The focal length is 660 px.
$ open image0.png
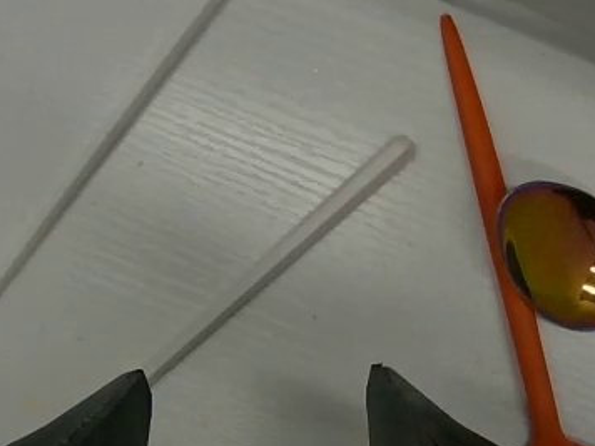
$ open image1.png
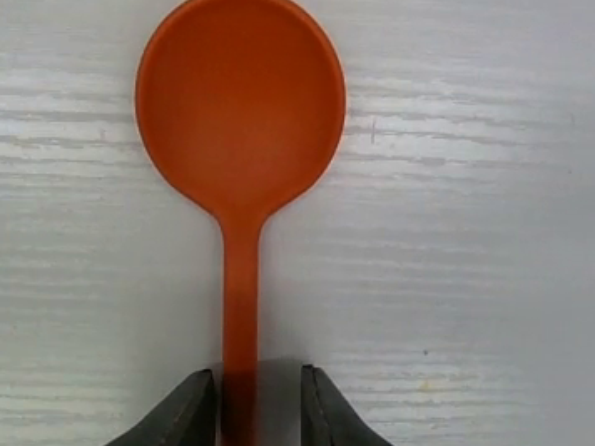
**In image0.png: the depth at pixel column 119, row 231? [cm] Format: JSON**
{"answer_cm": 22.5}

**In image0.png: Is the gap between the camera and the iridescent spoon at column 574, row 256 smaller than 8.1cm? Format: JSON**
{"answer": false}

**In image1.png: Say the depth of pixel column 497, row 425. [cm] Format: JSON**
{"answer_cm": 15.9}

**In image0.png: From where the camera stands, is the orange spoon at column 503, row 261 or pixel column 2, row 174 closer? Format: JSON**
{"answer": "orange spoon at column 503, row 261"}

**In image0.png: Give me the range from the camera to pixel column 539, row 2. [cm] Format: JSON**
{"answer_cm": 18.8}

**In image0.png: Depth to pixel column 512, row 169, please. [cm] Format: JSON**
{"answer_cm": 20.3}

